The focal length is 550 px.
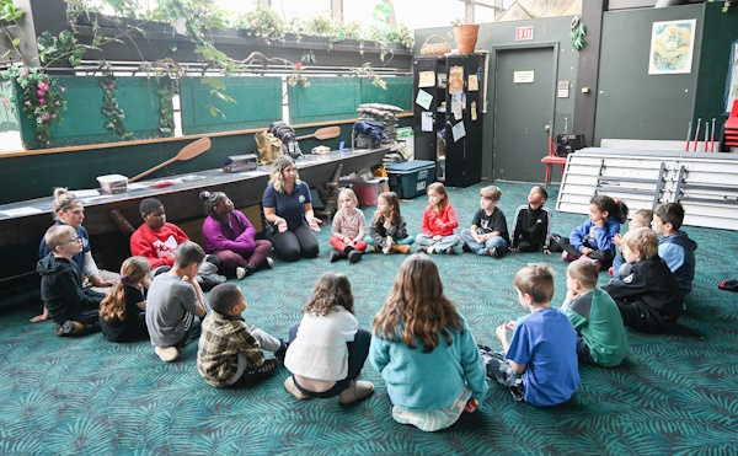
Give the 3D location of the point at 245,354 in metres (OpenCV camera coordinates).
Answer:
(-0.67, 0.69, 2.97)

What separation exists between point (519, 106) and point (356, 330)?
6949mm

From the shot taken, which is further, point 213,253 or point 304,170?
point 304,170

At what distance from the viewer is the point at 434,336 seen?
7.80ft

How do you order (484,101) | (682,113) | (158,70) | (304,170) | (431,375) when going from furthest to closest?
(484,101) > (682,113) > (304,170) > (158,70) > (431,375)

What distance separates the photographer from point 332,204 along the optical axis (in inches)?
272

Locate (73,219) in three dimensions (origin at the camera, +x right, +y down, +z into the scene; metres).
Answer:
(-2.15, -0.06, 3.99)

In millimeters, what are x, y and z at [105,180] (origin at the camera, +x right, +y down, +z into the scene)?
(-2290, -416, 4762)

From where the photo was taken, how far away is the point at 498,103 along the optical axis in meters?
8.93

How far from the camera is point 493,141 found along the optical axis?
909 cm

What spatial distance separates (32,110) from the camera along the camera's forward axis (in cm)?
446

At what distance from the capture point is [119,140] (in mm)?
5125

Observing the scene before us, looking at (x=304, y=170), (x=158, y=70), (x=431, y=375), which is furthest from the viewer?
(x=304, y=170)

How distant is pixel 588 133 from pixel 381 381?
21.0ft

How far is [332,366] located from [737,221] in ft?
17.7

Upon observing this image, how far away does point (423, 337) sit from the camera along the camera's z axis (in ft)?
7.77

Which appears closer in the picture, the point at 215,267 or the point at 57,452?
the point at 57,452

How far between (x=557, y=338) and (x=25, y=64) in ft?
14.9

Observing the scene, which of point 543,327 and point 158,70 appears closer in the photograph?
point 543,327

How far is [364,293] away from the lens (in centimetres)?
435

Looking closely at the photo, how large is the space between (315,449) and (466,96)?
6.90 meters

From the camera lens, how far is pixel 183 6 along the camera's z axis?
527 cm

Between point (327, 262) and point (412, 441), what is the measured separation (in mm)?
2879
